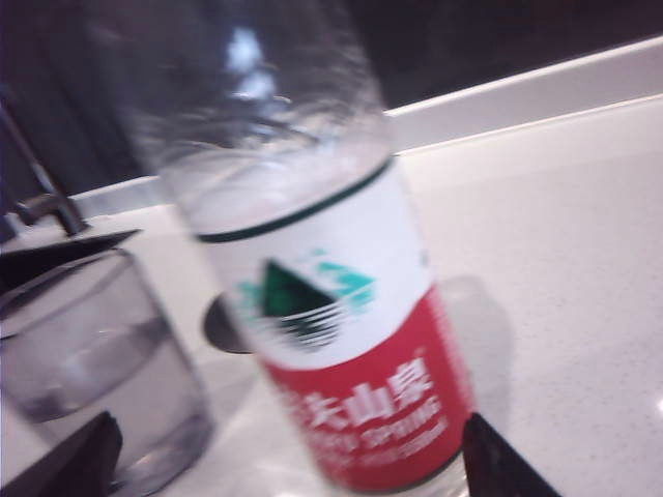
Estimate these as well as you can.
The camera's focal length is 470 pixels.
From the camera's viewpoint, is the surface at [563, 70] closer in than the surface at [317, 140]?
=> nope
From the camera's viewpoint, is the surface at [404, 304] closer in than the surface at [337, 474]?
=> yep
From the camera's viewpoint, is the surface at [425, 99] closer in than the surface at [481, 367]?
=> nope
How far is the surface at [404, 304] away from the surface at [317, 140] in cm? Leave out the unit.
=> 4.9
distance camera the surface at [128, 158]
Answer in cm. Leave out the unit.
=> 83.0
How far does the surface at [425, 99] sit from the surface at [337, 474] in cm? Leave out the unit.
=> 52.1
Kindly provide the distance between the surface at [128, 158] and the surface at [563, 70]. Answer in cm. Leave out the unit.
=> 68.8
